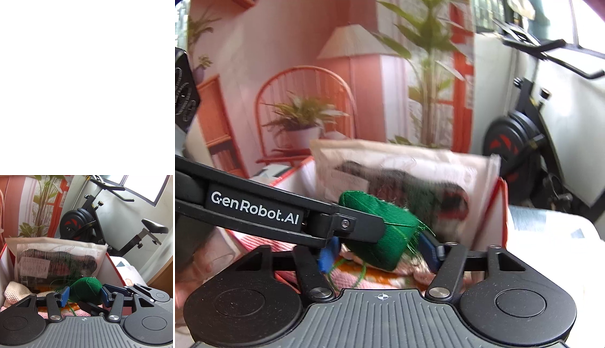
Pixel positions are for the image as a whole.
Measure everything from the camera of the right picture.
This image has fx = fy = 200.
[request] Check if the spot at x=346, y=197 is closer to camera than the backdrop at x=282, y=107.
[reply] yes
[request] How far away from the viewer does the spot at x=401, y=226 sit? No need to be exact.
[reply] 16 cm
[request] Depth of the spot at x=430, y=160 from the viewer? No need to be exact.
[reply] 24 cm
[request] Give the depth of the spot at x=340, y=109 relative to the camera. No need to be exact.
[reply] 72 cm
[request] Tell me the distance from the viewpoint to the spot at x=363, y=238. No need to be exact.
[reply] 13 cm
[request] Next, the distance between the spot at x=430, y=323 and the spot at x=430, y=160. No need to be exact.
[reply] 22 cm
